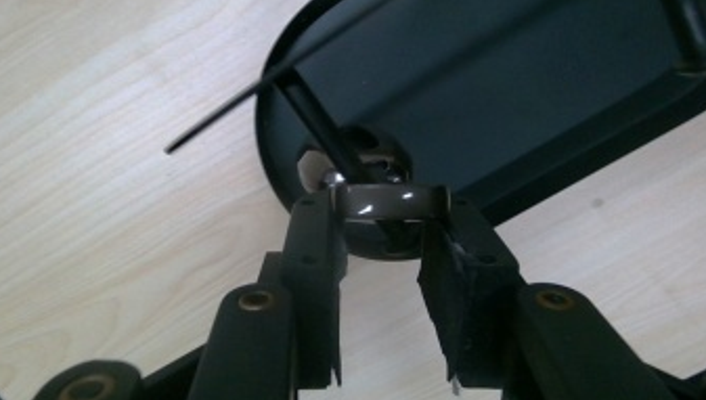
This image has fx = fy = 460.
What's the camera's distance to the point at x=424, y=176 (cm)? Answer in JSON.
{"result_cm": 27.3}

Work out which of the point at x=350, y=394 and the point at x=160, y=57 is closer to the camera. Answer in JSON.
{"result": "point at x=160, y=57"}

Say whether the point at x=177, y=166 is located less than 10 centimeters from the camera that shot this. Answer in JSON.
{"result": false}

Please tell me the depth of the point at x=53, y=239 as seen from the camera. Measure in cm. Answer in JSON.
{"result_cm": 27.2}

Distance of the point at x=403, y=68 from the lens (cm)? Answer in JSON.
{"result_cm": 25.5}

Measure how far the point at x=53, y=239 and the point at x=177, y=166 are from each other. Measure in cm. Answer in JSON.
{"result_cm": 9.2}

